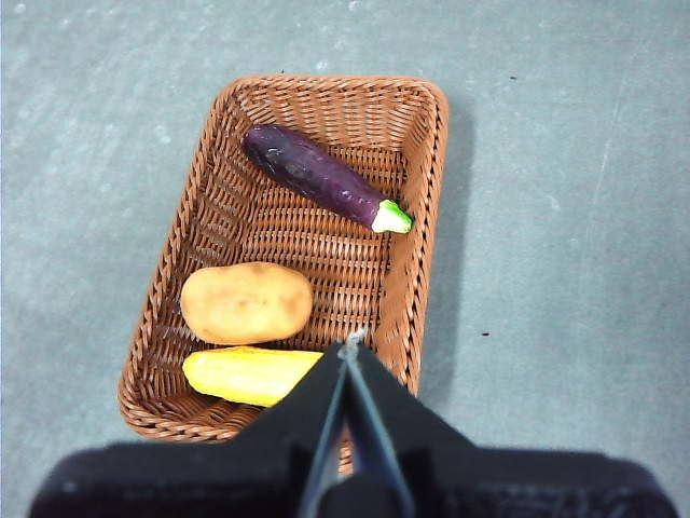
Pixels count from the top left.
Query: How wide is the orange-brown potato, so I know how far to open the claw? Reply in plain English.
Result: I'd estimate 2.1 inches.
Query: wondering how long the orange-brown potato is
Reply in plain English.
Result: I make the orange-brown potato about 3.5 inches.
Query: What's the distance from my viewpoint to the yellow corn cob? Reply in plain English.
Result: Depth: 12.6 inches.
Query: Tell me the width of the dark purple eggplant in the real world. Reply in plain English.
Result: Something like 1.5 inches.
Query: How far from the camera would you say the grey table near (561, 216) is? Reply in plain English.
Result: It's about 15.3 inches away.
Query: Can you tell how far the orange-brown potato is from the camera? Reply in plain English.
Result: About 12.6 inches from the camera.
